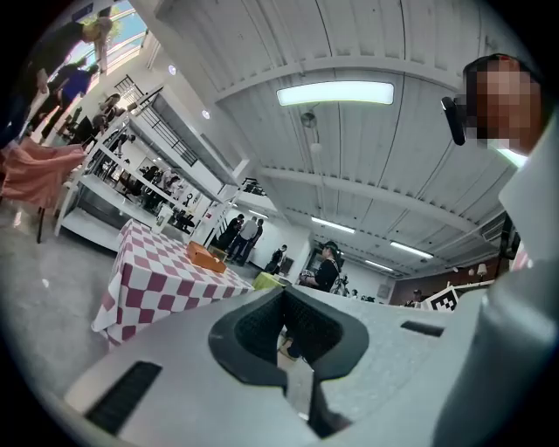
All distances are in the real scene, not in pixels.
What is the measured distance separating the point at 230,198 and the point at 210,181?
442.6 cm

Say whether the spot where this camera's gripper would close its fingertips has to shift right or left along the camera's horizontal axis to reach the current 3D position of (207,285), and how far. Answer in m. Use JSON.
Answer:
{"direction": "left", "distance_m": 0.374}

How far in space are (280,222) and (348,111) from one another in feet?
16.593

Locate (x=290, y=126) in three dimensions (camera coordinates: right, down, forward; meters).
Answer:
(0.151, -1.602, 1.917)

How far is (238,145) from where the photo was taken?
2.555 m

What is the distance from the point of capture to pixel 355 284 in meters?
5.619

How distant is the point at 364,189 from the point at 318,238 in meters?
4.339

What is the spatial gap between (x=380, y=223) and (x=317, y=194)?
6.066 feet

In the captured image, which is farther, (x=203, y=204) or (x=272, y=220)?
(x=272, y=220)

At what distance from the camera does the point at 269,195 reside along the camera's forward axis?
4078mm

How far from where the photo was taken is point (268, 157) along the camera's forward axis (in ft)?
9.651

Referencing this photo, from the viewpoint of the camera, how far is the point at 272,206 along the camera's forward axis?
5.306 metres

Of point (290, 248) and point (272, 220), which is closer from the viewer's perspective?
point (290, 248)

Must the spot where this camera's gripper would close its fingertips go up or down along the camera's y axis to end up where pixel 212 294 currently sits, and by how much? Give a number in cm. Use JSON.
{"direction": "down", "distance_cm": 33.3}

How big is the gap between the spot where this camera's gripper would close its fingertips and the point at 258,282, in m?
2.187

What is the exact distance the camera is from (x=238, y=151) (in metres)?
2.776

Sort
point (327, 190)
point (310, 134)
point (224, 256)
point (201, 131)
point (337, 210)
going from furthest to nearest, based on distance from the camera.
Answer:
1. point (201, 131)
2. point (337, 210)
3. point (327, 190)
4. point (224, 256)
5. point (310, 134)

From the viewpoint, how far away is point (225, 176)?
7.406 ft

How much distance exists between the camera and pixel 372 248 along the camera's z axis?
446.1 cm

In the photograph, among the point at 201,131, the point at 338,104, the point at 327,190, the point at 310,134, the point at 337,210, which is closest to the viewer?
the point at 338,104

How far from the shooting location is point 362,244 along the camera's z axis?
4716 mm

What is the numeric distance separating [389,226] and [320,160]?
247.3 centimetres

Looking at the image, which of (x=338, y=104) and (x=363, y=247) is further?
(x=363, y=247)

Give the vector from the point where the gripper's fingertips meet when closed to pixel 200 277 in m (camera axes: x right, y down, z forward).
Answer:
(-0.422, 0.230, 0.477)

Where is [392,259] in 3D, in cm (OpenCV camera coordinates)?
(457.9, 155.6, 439.0)

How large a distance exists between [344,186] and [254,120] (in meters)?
2.117

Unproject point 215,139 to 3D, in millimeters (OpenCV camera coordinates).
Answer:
(-3473, -4372, 5869)
